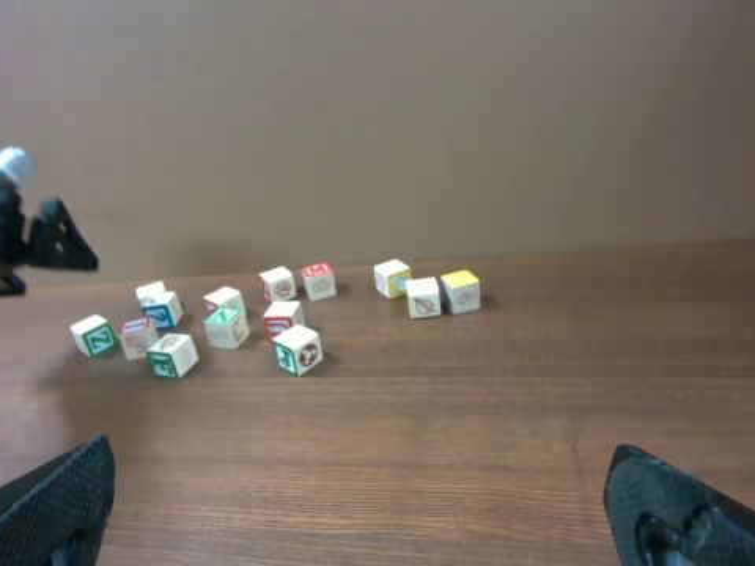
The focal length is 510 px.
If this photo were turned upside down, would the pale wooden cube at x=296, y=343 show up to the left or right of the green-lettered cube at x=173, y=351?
left

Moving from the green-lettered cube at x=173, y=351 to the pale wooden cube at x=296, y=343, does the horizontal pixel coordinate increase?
yes

